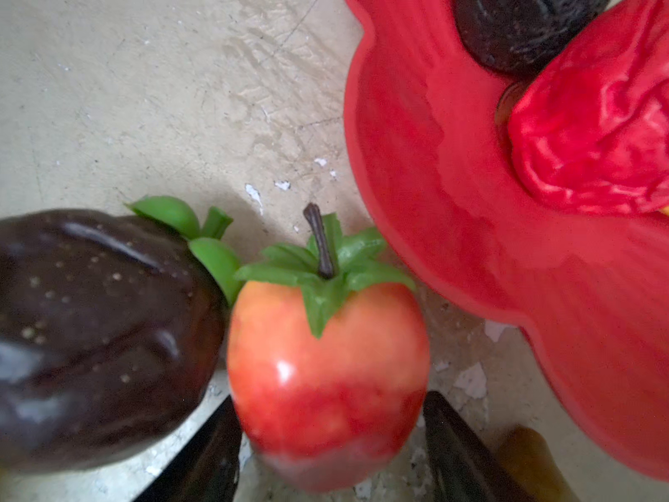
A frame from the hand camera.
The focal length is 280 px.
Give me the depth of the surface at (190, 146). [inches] 4.6
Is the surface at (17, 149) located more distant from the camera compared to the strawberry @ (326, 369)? Yes.
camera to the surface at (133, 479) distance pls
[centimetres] 9.7
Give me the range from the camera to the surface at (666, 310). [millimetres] 127
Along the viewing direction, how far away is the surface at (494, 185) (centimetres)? 13.9
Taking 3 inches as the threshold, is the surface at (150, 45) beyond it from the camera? Yes.
